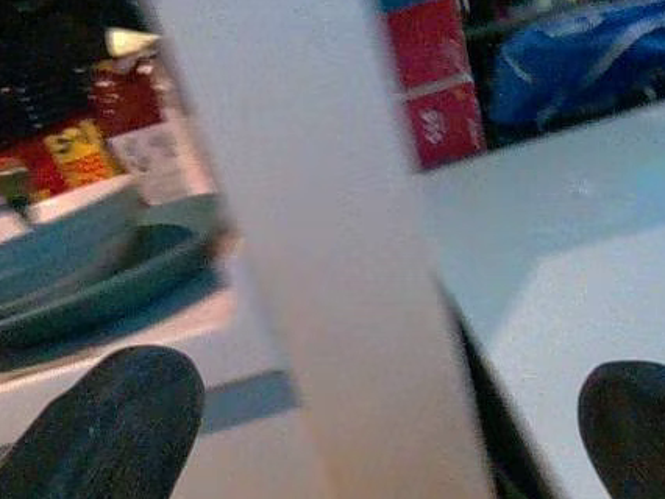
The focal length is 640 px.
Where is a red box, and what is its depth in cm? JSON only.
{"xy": [447, 123], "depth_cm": 84.2}
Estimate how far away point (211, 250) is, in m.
0.393
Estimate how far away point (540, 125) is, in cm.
91.6
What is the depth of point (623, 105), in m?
0.884
